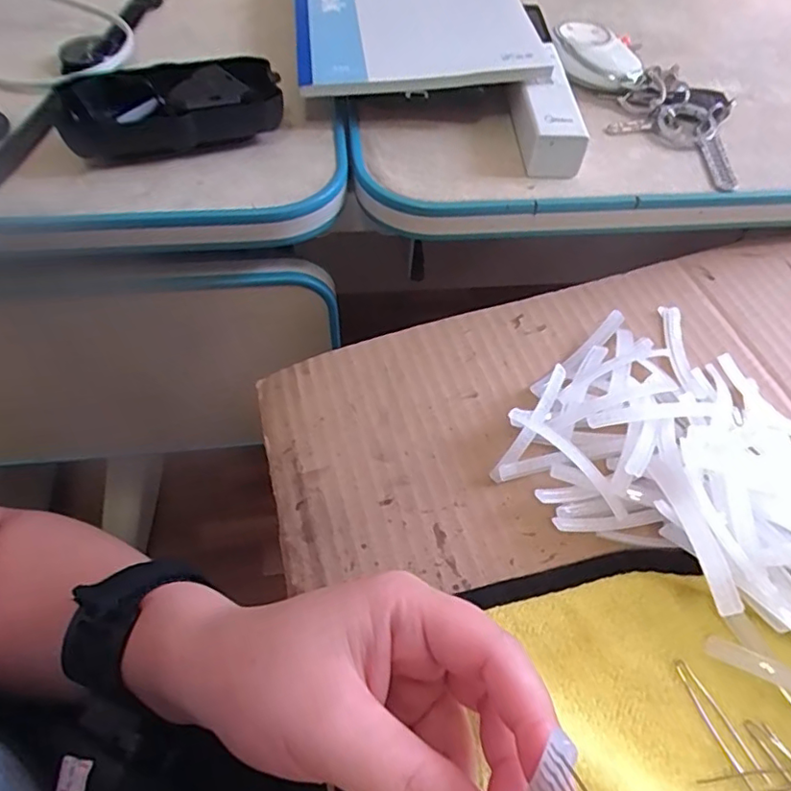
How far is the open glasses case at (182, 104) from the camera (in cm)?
31.9
